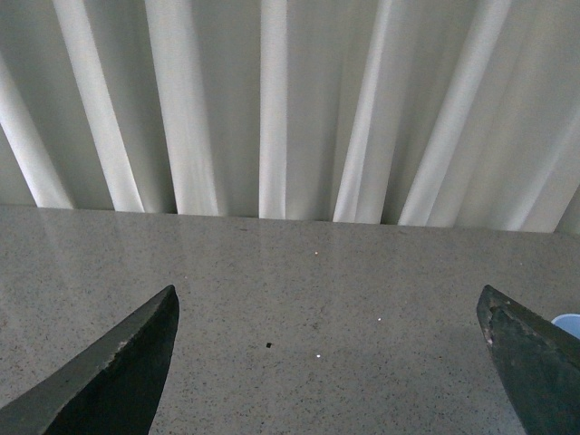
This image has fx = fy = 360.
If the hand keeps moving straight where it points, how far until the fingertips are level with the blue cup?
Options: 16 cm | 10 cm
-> 16 cm
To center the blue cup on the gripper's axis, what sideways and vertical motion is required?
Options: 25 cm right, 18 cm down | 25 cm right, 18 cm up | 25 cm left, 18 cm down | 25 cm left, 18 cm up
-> 25 cm right, 18 cm down
